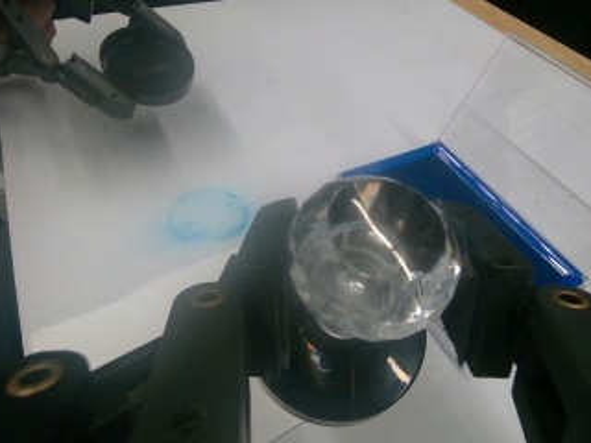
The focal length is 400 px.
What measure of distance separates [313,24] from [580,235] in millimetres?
332

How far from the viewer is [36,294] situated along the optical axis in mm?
220

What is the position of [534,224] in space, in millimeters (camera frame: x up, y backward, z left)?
(-2, -257, -162)

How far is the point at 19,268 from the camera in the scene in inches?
9.05

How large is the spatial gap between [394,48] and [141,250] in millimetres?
319

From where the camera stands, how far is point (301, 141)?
0.305 meters

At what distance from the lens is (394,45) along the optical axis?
0.410 m

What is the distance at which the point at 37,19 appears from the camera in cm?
27.5

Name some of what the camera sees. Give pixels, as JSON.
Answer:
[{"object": "clear-knobbed stamp", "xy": [370, 253]}]

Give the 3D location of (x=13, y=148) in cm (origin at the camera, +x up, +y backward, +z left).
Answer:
(5.0, -29.2, 19.2)

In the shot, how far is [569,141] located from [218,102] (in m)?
0.255

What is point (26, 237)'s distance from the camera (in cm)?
24.4

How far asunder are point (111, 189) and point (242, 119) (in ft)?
0.361

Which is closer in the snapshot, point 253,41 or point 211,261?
point 211,261

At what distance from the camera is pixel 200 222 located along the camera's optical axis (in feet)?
0.831

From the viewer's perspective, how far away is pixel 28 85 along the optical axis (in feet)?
1.113

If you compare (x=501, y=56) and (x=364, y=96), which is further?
(x=364, y=96)

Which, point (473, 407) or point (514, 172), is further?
point (514, 172)
